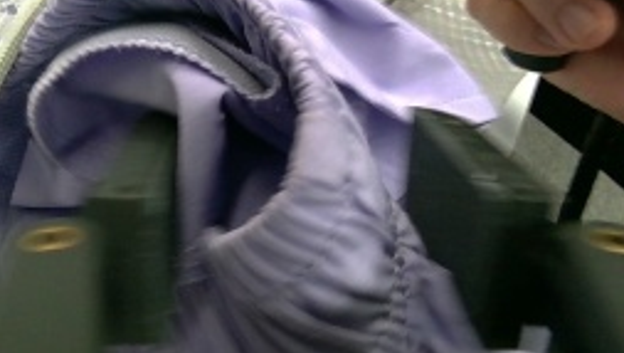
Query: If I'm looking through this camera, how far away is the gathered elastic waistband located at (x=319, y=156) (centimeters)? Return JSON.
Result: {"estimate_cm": 8.9}
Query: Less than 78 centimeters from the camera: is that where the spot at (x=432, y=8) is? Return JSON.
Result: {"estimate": true}
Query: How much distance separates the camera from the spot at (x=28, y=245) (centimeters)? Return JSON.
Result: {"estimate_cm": 7.1}
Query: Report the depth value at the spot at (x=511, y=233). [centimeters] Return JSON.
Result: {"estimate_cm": 8.4}
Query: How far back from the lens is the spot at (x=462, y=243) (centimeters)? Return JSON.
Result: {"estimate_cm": 9.2}
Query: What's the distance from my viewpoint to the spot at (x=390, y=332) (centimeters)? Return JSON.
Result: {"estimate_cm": 9.9}
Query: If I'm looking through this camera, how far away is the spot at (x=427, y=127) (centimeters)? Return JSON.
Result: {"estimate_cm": 10.7}
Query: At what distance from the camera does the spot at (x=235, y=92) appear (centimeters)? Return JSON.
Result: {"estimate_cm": 10.6}
